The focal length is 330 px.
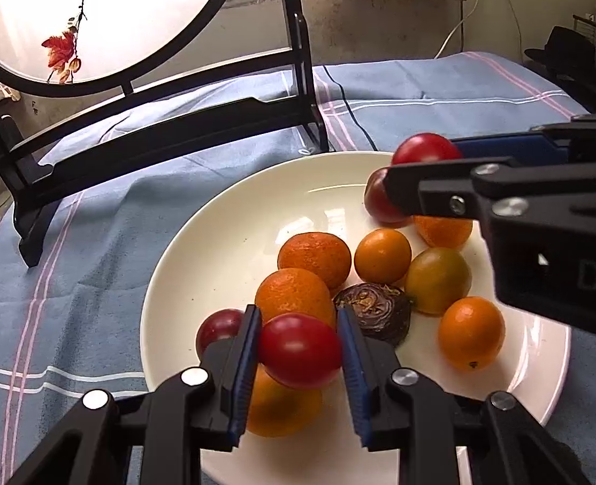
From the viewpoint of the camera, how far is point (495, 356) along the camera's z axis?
13.8 cm

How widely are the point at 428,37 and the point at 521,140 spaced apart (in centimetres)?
103.6

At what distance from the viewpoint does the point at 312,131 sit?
31.3 cm

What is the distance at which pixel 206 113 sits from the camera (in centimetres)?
30.1

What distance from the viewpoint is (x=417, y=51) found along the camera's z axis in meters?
0.89

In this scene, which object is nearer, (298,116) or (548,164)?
(548,164)

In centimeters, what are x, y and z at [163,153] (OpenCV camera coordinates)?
(-13.9, -9.1, 31.2)

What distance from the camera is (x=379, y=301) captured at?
0.554 ft

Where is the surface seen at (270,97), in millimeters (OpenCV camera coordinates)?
(-38, -199, 422)

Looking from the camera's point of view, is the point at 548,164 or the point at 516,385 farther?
the point at 516,385

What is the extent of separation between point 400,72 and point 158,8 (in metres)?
0.39

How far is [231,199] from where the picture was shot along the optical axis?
0.805 feet

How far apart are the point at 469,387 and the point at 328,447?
82mm

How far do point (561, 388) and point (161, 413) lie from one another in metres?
0.17

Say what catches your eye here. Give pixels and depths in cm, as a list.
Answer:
- white plate (217, 245): 23.2 cm
- brown wrinkled fruit (375, 311): 16.5 cm
- red tomato (301, 349): 10.1 cm
- blue cloth (36, 311): 22.4 cm

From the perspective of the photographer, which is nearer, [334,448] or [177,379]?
[177,379]

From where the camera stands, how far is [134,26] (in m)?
0.22

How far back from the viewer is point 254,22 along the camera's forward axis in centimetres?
79.9
